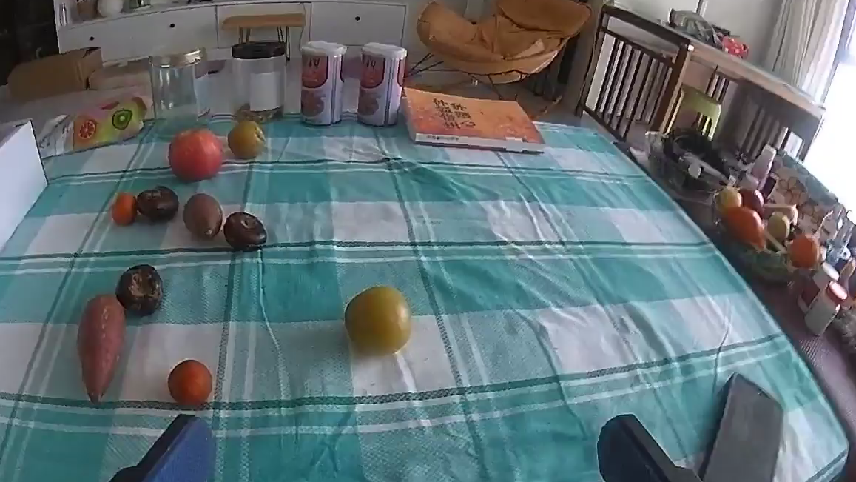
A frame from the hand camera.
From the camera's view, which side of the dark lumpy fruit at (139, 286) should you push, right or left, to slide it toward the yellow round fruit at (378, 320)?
Left.

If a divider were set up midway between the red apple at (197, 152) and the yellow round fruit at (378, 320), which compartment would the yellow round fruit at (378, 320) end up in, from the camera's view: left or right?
Right.

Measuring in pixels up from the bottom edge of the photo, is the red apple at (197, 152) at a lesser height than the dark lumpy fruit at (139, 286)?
No.

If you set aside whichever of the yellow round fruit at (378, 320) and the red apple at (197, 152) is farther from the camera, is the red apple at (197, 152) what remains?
No.

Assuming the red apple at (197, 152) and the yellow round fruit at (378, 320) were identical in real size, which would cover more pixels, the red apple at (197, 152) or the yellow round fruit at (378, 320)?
The yellow round fruit.

